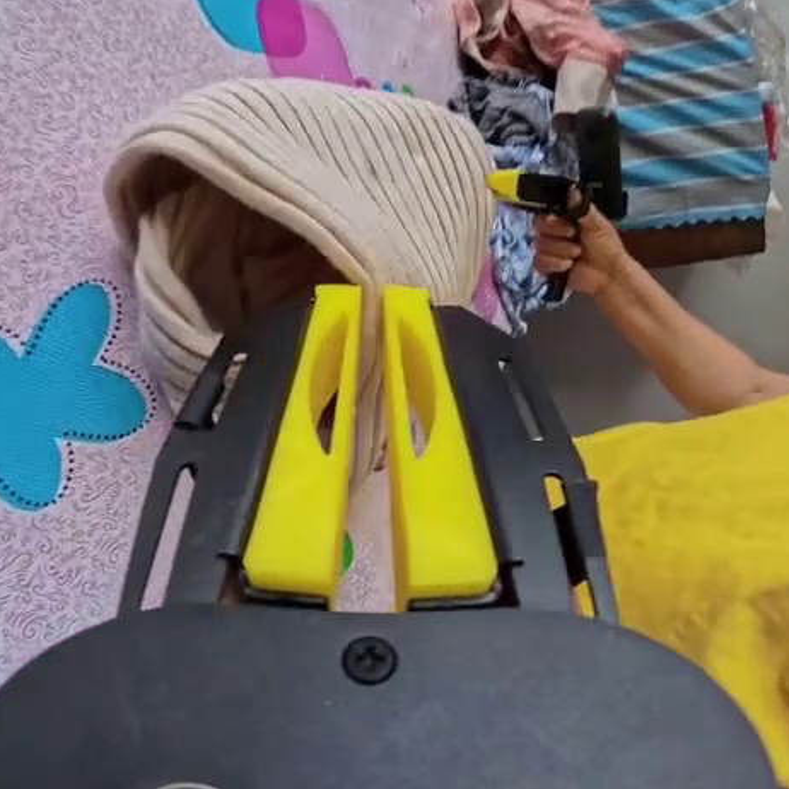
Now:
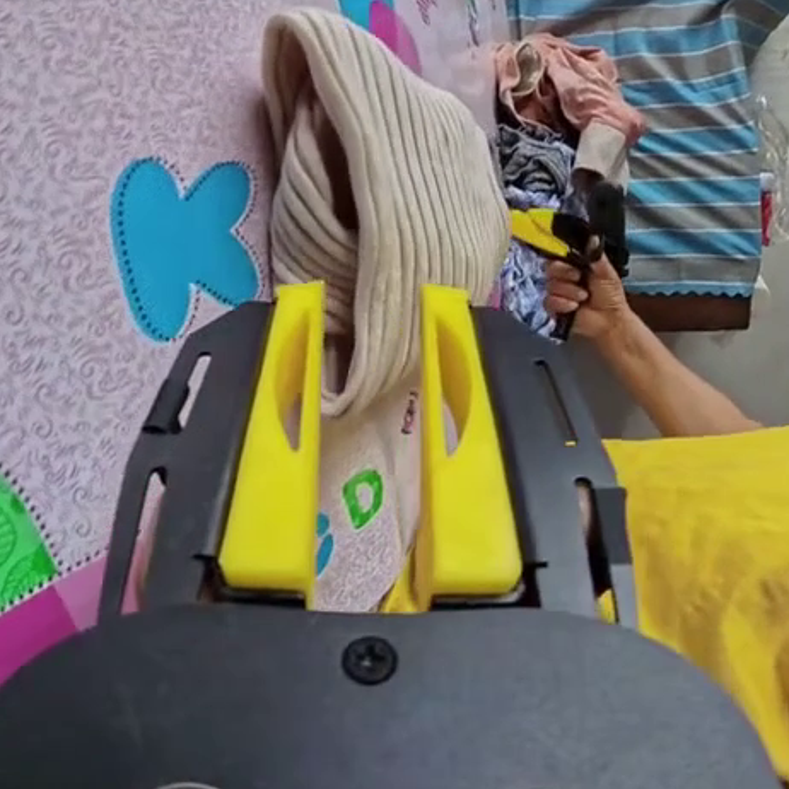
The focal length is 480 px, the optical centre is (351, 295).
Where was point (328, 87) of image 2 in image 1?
moved
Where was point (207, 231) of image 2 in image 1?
[64, 376]
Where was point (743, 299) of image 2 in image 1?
[756, 222]
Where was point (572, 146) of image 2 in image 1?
[550, 87]
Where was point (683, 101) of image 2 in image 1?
[666, 17]
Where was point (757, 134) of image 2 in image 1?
[750, 42]
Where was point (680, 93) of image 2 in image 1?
[662, 8]
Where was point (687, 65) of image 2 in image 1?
out of view
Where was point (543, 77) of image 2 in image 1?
[508, 17]
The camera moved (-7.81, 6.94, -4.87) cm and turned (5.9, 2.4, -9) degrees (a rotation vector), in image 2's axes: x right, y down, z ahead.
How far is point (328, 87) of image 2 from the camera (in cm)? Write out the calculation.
Match in image 1: it moved, so can't triangulate
Depth by eye ≈ 24.2 cm
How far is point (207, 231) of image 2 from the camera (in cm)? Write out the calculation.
Match in image 1: (64, 376)
Lens distortion: too large to triangulate
Depth by eye ≈ 24.3 cm
